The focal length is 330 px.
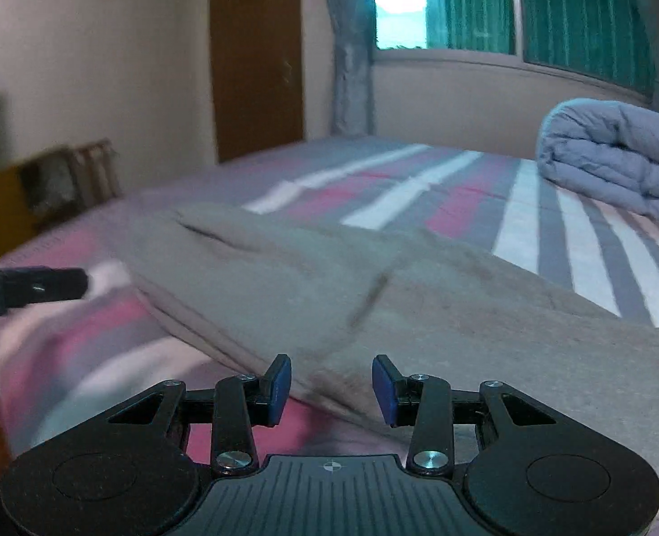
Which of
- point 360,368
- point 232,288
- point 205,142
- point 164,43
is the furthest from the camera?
point 205,142

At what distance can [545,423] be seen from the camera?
0.206ft

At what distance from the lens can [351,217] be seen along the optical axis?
42.8 centimetres

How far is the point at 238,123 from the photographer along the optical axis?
2.061 metres

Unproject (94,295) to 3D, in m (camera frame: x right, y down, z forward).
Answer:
(-0.233, 0.024, 0.273)

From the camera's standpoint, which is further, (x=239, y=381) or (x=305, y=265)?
(x=305, y=265)

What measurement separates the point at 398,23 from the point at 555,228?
9.713ft

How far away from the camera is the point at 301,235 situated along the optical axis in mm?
339

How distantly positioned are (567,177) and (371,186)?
1.576 ft

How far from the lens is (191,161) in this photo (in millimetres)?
2186

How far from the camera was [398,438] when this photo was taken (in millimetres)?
145

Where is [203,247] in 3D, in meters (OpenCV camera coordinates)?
(-0.131, -0.022, 0.332)

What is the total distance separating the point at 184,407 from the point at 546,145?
0.863 m

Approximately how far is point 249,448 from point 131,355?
186 mm

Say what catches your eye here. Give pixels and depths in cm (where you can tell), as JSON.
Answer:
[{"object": "pants", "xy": [376, 304], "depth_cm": 24.1}, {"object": "wooden shelf", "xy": [40, 187]}]

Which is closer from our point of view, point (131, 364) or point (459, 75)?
point (131, 364)

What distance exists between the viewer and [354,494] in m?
0.047

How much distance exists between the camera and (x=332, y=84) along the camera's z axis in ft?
5.242
